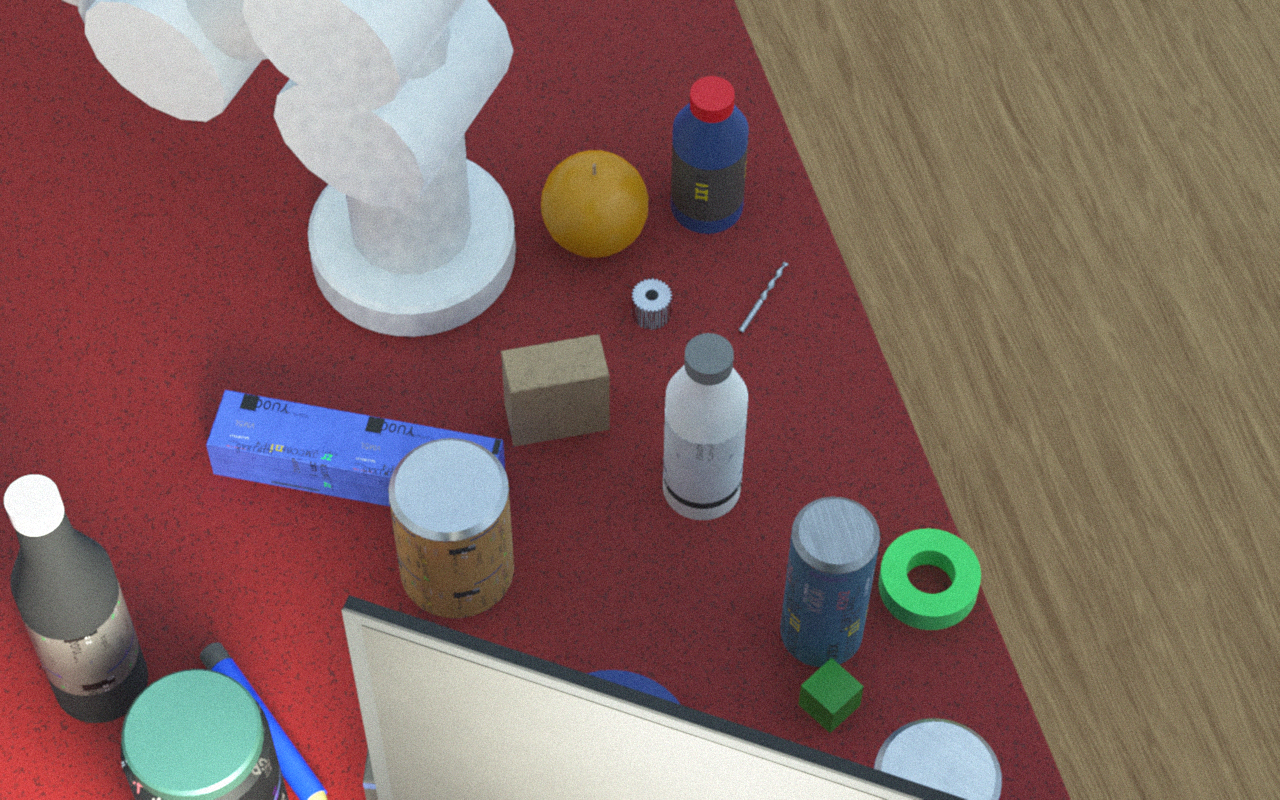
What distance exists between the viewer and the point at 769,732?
63.86 inches

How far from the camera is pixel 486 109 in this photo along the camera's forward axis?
74.28 inches

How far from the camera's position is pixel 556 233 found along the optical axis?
1783 mm

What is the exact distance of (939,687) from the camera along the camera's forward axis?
64.55 inches

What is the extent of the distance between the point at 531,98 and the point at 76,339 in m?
0.376

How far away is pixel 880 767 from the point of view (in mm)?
1491

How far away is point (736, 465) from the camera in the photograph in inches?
65.49

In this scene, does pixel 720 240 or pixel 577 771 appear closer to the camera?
pixel 577 771

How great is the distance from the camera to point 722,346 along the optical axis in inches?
62.36

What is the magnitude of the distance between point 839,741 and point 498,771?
444mm

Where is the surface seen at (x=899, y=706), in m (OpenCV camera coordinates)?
(0.164, 0.194, 1.632)

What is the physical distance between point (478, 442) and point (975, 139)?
58.22 inches

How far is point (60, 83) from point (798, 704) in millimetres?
727

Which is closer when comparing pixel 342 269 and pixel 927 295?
pixel 342 269

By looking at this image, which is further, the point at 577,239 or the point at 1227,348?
the point at 1227,348

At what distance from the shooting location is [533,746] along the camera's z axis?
1.182 metres

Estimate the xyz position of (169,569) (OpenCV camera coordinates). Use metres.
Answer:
(-0.307, 0.111, 1.681)
